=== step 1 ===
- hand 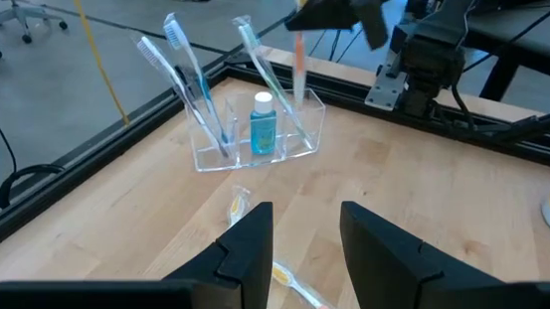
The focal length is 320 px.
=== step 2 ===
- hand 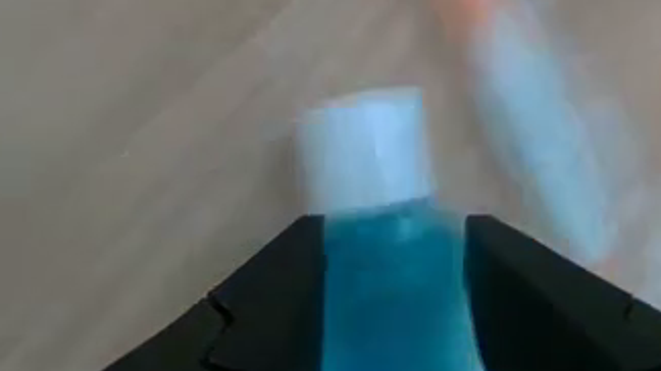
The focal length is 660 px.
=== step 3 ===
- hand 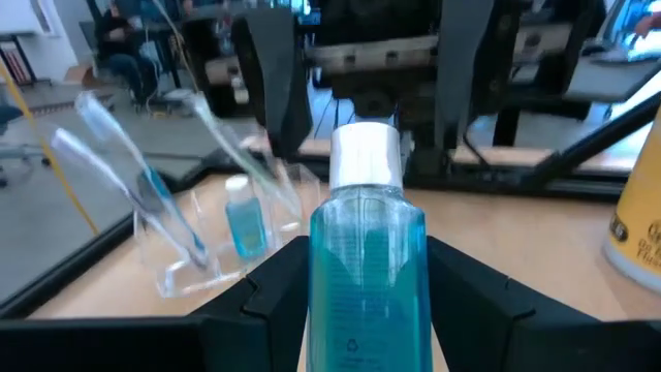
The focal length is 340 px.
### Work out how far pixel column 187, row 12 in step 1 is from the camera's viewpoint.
371 centimetres

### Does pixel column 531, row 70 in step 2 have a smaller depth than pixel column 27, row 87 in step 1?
yes

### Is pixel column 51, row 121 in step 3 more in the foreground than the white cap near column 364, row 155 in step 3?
no

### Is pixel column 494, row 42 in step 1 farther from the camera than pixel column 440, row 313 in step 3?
yes

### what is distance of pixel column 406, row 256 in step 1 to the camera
7 centimetres

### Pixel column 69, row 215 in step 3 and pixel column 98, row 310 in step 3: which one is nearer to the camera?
pixel column 98, row 310 in step 3

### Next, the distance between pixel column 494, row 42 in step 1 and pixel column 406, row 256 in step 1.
89 centimetres

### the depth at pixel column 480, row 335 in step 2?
10 centimetres

